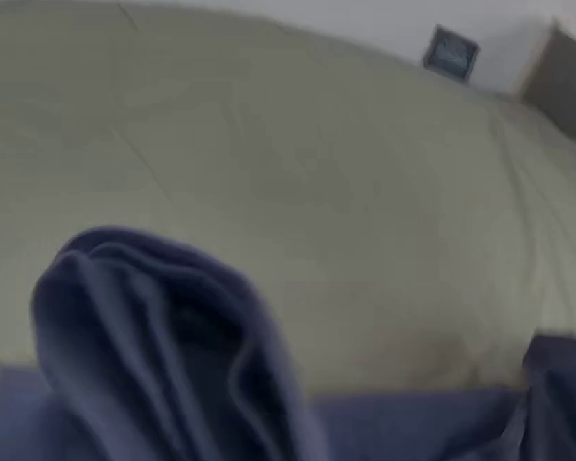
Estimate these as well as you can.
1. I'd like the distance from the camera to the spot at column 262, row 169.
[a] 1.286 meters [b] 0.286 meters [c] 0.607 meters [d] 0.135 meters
[b] 0.286 meters
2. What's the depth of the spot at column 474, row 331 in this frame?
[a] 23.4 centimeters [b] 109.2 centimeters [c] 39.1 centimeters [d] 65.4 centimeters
[a] 23.4 centimeters
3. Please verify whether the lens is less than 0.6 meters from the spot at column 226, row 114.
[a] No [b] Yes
[b] Yes
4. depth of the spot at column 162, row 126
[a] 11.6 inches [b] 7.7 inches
[a] 11.6 inches
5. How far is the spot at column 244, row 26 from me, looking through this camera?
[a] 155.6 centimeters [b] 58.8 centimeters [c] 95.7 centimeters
[b] 58.8 centimeters
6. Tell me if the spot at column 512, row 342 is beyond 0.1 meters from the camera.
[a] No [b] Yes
[b] Yes
